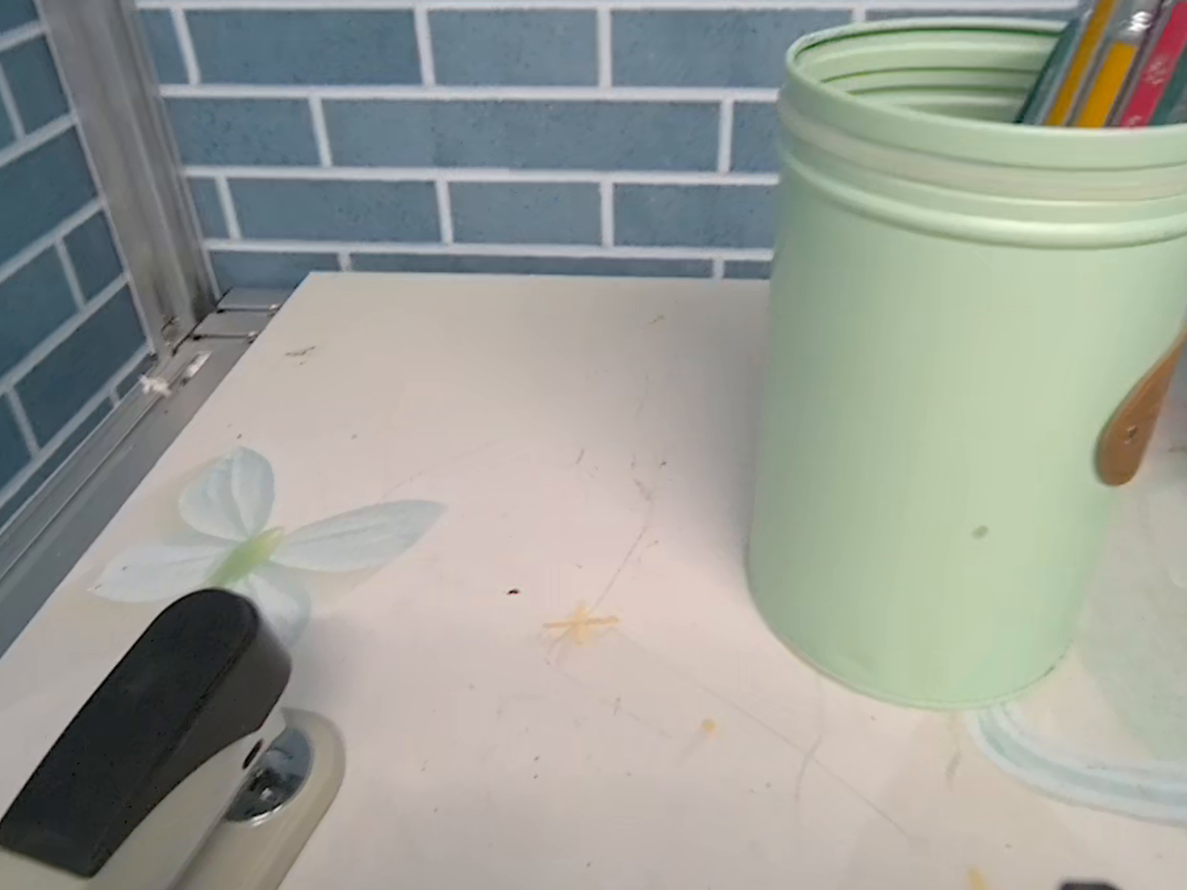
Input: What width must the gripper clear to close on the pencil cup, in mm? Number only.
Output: 98
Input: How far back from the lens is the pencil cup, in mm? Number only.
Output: 187
